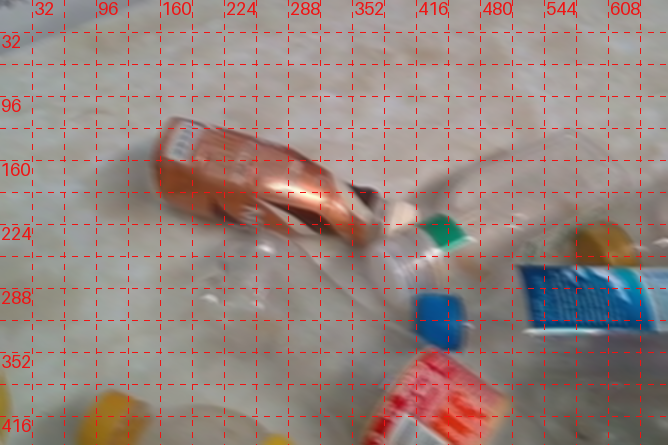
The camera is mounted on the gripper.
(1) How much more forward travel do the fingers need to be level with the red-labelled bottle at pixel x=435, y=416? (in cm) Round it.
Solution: 14
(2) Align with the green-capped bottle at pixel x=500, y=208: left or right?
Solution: right
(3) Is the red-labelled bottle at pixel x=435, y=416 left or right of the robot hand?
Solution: right
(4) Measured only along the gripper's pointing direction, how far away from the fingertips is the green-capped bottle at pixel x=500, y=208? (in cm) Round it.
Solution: 26
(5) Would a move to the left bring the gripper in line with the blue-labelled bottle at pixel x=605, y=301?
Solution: No
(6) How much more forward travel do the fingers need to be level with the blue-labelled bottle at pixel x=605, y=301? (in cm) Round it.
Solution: 20
